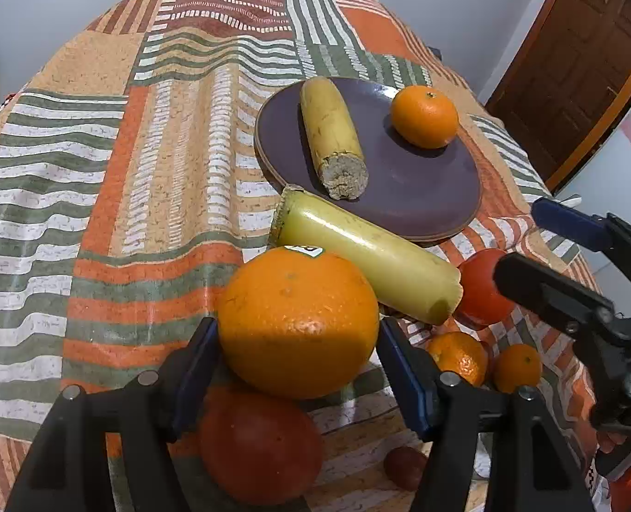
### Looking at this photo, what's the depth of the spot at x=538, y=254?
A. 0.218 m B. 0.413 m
A

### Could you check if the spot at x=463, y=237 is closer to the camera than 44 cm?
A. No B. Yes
B

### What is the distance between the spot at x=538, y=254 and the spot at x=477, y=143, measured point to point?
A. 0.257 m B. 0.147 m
B

